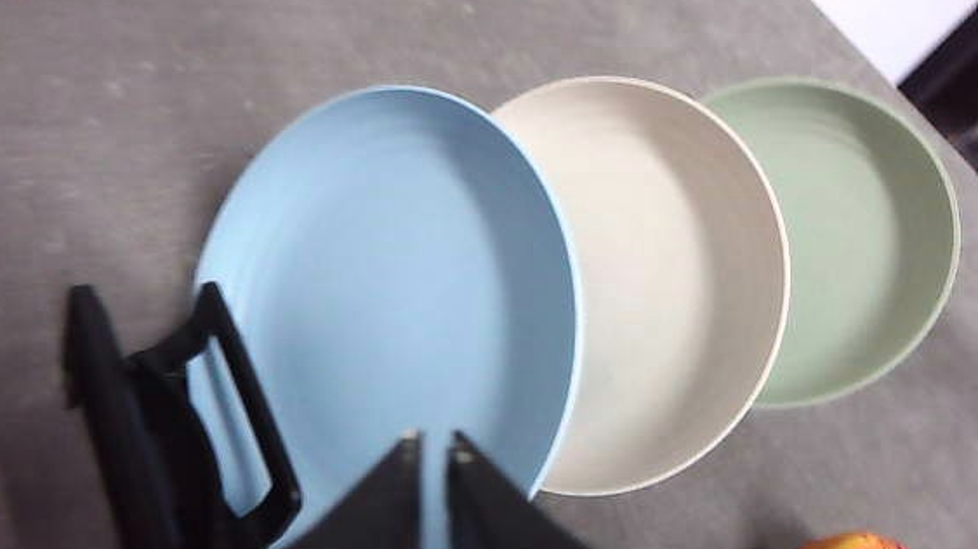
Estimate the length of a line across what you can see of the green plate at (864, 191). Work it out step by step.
True size ~ 17.6 cm
Opposite edges: (818, 82), (870, 380)
Apparent size = sqrt((870 - 818)**2 + (380 - 82)**2) = 303 px
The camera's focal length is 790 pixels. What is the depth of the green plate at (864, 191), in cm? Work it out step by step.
Distance from the camera = focal length * true size / apparent size = 790 * 17.6 / 303 = 45.9 cm
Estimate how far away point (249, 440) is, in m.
0.363
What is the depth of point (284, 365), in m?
0.370
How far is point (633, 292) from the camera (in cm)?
38.3
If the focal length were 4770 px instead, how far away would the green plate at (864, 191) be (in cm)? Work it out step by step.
Distance from the camera = focal length * true size / apparent size = 4770 * 17.6 / 303 = 277.1 cm
